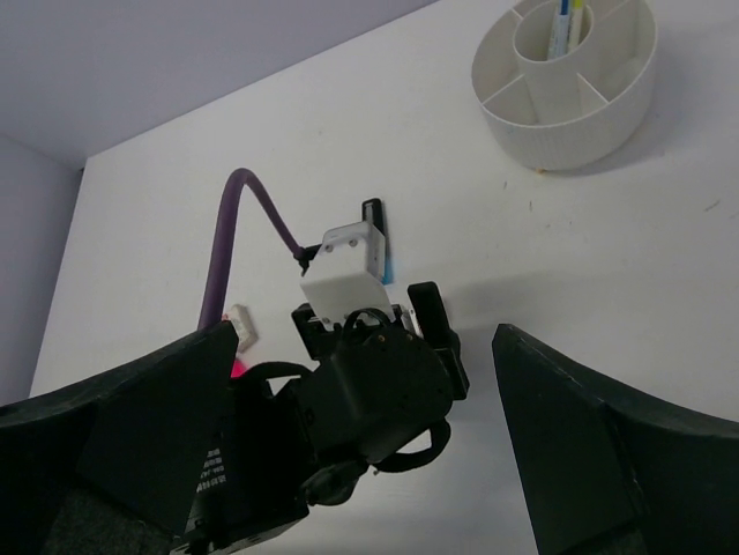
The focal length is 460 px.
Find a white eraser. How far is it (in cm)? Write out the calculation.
Pixel: (243, 317)
Edges: (233, 305), (249, 347)
Apparent size = √((249 - 233)² + (347 - 305)²) = 45 px
Physical size ≈ 5.8 cm
Distance from the camera = focal length × physical size / apparent size = 460 × 5.8 / 45 = 59.3 cm
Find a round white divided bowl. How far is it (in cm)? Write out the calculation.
Pixel: (560, 112)
Edges: (473, 84), (652, 84)
Apparent size = 652 - 473 = 179 px
Physical size ≈ 14.4 cm
Distance from the camera = focal length × physical size / apparent size = 460 × 14.4 / 179 = 37.0 cm
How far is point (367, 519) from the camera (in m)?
0.429
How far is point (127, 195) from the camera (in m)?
0.792
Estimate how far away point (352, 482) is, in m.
0.258
